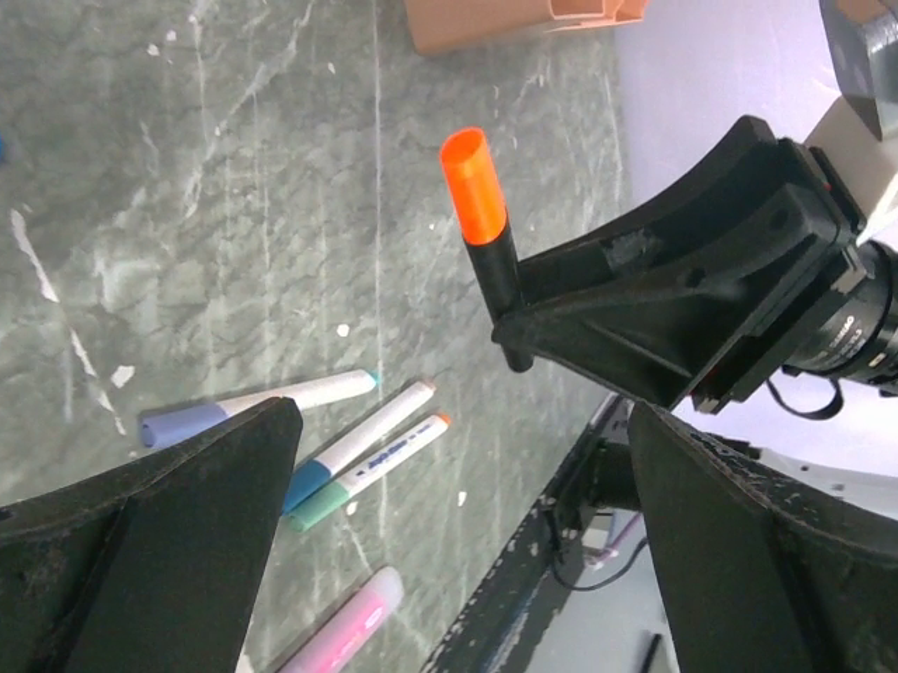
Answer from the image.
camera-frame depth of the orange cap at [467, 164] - 202 mm.
